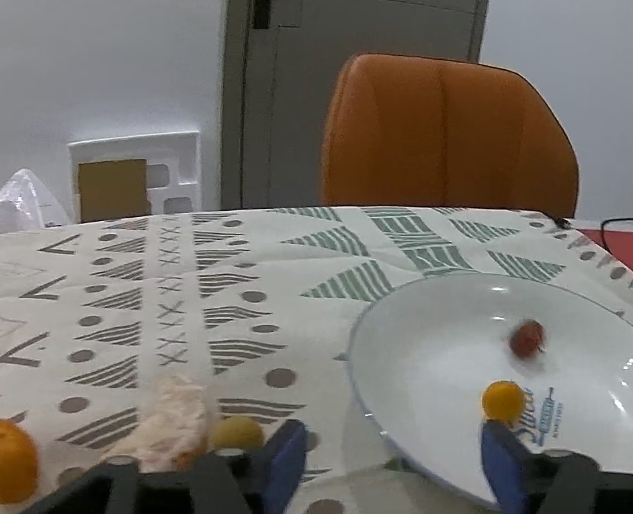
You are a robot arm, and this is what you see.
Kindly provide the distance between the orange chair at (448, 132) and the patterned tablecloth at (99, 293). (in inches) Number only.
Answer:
25.0
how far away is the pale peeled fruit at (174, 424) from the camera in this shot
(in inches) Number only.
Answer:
9.2
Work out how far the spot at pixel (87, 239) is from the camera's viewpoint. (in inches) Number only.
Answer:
17.9
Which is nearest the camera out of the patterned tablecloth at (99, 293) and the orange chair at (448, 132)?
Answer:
patterned tablecloth
